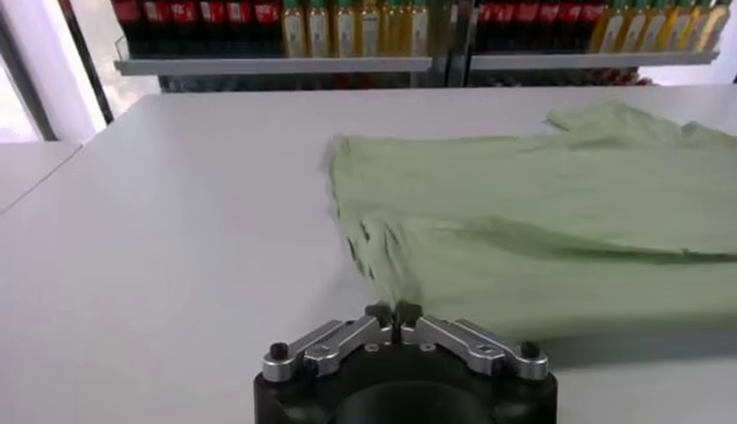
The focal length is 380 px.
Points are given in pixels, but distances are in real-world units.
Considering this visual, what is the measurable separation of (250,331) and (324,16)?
1.01 metres

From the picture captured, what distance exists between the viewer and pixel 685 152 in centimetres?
46.2

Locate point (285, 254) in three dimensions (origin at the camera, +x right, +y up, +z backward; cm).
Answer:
(-6.9, -3.0, -31.5)

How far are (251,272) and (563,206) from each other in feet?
0.96

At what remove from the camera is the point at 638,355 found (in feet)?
0.78

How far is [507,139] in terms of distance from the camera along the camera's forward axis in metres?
0.48

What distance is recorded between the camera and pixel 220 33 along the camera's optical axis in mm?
1038

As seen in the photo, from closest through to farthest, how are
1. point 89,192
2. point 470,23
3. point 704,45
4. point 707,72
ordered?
point 89,192 < point 470,23 < point 704,45 < point 707,72

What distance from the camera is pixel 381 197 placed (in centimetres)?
37.1

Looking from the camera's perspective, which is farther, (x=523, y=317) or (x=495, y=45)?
(x=495, y=45)

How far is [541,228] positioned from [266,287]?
8.88 inches

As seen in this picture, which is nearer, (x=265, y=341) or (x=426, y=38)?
(x=265, y=341)

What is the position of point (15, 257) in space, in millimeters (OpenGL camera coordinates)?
(-283, -31, -302)

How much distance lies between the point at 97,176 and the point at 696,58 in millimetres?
1684

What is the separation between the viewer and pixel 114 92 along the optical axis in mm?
1592

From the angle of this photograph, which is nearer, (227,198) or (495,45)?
(227,198)

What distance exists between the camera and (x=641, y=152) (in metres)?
0.46

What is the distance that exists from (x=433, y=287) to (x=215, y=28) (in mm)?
1047

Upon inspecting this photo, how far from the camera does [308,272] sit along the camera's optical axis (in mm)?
298

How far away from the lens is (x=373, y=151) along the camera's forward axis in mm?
444

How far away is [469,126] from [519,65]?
79.9 centimetres

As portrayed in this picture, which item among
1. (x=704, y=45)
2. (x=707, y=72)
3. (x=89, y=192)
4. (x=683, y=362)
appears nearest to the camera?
(x=683, y=362)

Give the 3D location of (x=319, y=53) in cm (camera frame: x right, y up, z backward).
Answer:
(-14.1, 47.3, -109.1)
